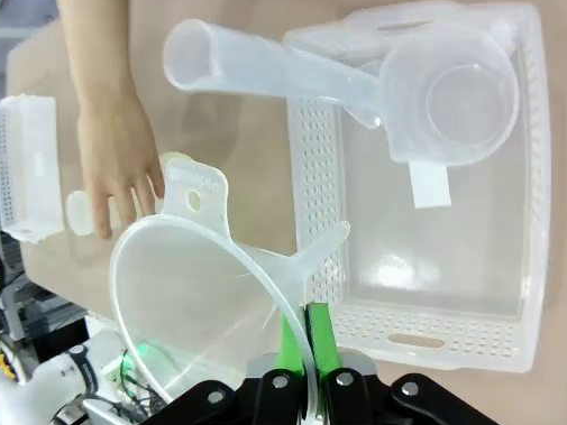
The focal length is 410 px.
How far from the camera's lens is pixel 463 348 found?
0.317 metres

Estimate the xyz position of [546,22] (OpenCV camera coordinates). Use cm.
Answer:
(23.1, -17.1, 27.8)

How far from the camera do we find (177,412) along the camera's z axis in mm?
90

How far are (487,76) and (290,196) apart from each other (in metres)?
0.243

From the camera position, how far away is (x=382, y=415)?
95mm

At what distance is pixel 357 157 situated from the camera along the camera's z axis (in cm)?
40.0

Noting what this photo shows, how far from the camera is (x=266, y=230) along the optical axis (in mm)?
474

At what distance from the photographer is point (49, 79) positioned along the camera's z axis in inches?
27.26

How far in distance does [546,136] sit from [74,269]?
0.820m

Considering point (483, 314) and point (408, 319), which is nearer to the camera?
point (483, 314)

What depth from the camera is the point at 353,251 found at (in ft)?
1.376

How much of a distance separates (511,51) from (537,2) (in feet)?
0.210

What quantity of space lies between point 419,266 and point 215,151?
278mm

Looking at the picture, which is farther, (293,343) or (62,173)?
(62,173)

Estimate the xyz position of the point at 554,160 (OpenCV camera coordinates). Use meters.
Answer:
(0.236, -0.047, 0.298)

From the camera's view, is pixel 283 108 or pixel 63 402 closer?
pixel 283 108

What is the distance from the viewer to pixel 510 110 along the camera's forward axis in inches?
12.27
